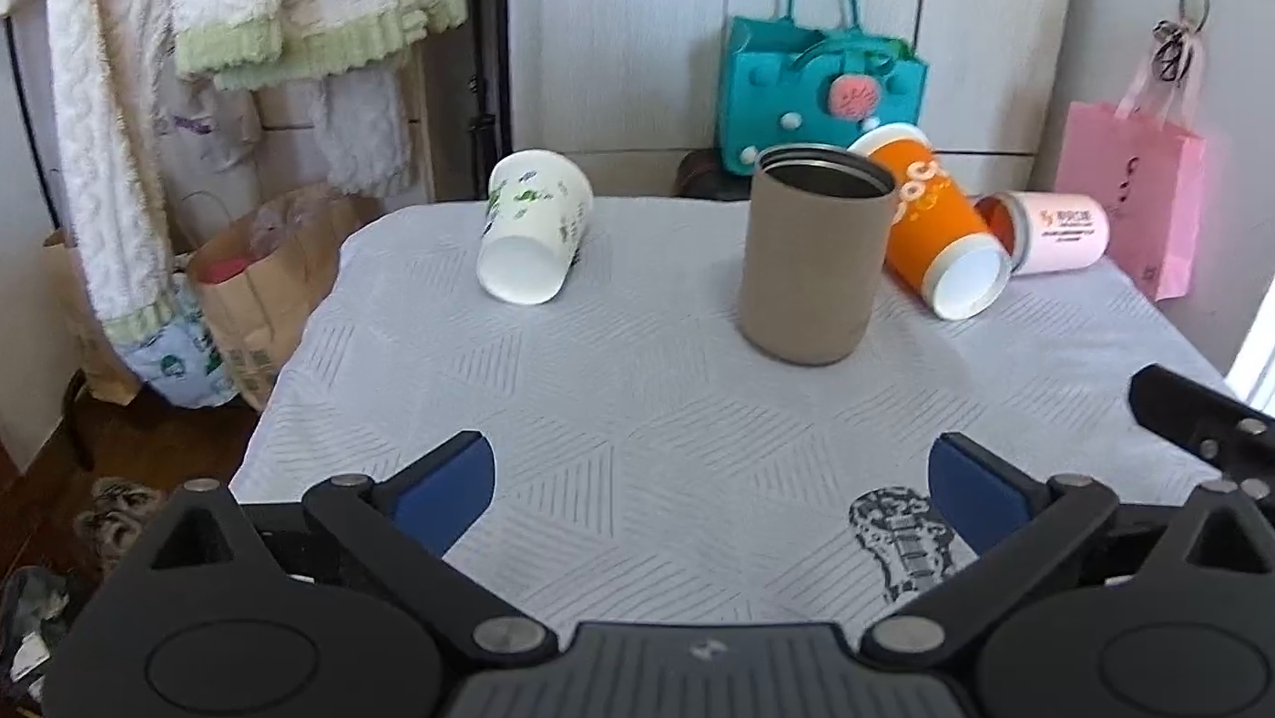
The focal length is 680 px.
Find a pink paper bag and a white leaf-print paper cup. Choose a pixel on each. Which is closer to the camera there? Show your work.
Pink paper bag: pixel (1138, 191), depth ≈ 92.9 cm
White leaf-print paper cup: pixel (535, 237), depth ≈ 37.9 cm
Compare the depths: 37.9 < 92.9
Closer: white leaf-print paper cup
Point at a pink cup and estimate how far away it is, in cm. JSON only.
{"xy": [1056, 230], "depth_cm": 45.6}
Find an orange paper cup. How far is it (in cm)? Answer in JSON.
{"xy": [943, 237], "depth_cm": 40.8}
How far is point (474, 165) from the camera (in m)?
1.36
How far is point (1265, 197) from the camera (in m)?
0.72
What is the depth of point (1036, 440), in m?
0.33
